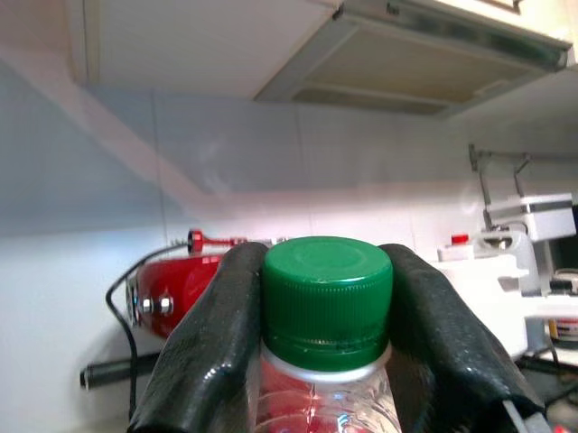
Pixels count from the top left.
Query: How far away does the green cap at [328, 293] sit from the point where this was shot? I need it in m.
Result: 0.065 metres.
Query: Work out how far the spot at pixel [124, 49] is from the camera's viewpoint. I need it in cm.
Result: Around 49.8 centimetres.
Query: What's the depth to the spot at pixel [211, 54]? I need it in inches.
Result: The camera is 21.2 inches from the spot at pixel [211, 54].
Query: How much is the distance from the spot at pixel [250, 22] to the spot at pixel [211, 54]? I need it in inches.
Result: About 3.9 inches apart.
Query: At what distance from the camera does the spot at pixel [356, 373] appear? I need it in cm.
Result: It's roughly 6.9 centimetres from the lens.
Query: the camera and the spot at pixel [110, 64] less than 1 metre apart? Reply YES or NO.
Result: YES
